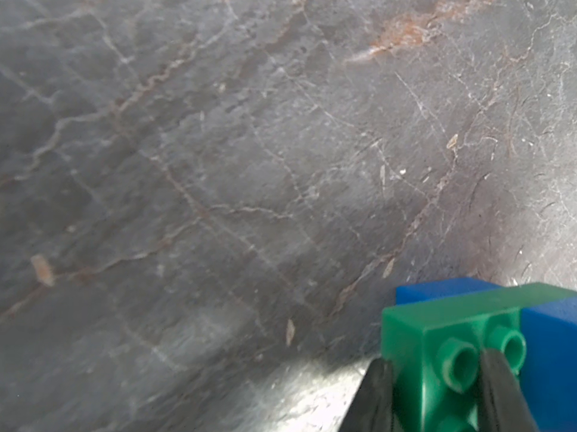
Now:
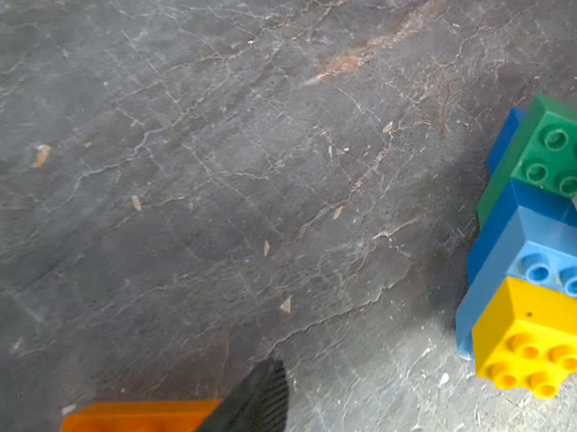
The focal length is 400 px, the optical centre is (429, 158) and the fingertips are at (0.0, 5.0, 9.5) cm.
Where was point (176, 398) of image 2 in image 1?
out of view
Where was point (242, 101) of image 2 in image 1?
[254, 76]
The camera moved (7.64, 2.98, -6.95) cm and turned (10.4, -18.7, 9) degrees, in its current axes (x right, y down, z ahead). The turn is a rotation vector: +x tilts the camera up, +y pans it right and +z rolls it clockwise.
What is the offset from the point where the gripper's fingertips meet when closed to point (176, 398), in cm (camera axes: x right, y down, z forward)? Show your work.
In image 1: out of view, so can't triangulate
Depth ≈ 15.0 cm
Right of the camera ≈ -9.5 cm
Down from the camera ≈ 8.5 cm
Offset = (right, down, depth) − fingertips = (-9.5, 8.5, 15.0) − (0.0, 5.0, 9.5) = (-9.5, 3.5, 5.5) cm
Is that point where the fingertips would close? no
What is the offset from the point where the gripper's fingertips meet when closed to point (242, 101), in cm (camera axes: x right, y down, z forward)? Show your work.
In image 1: (254, 76)
Lens distortion: small
Without the rotation = (254, 76) rotated by (-10.4, 18.7, -9) degrees = (392, 169)
Parallax in x = 392 − 242 = 150 px
Pixels from centre = 392 − 429 = -37 px
Depth = (focal length × move right − pixels from centre × move ahead) ÷ parallax = (400 × 7.64 − (-37) × (-6.95)) ÷ 150 = (3056 − 257.15) ÷ 150 = 2798.85 ÷ 150 = 18.7 cm
Right of the camera ≈ -8.7 cm
Down from the camera ≈ -2.5 cm
Offset = (right, down, depth) − fingertips = (-8.7, -2.5, 18.7) − (0.0, 5.0, 9.5) = (-8.7, -7.5, 9.2) cm
Is that point where the fingertips would close? no
